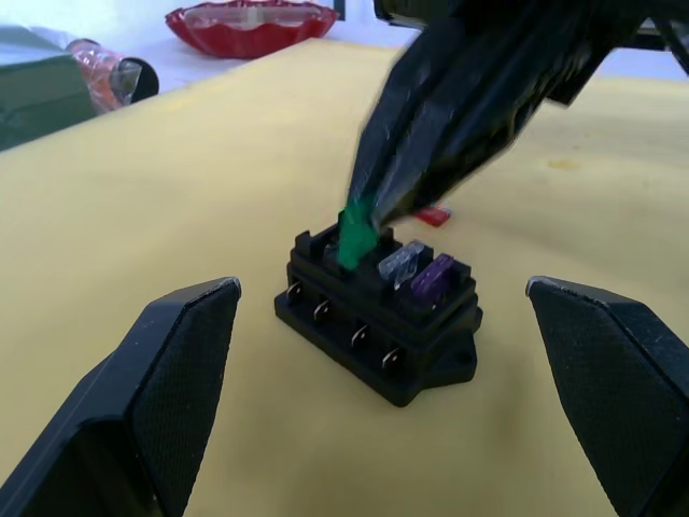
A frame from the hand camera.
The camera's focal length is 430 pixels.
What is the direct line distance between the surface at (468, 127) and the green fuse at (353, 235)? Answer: Estimated: 4.9 cm.
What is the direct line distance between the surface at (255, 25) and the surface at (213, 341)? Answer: Estimated: 61.1 cm.
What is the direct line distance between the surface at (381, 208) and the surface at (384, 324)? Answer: Estimated: 4.5 cm.
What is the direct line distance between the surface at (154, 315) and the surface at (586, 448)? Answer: Estimated: 8.2 cm.
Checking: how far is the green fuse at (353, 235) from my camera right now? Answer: About 13.2 cm from the camera.
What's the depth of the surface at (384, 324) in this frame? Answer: It's roughly 13.9 cm from the lens.
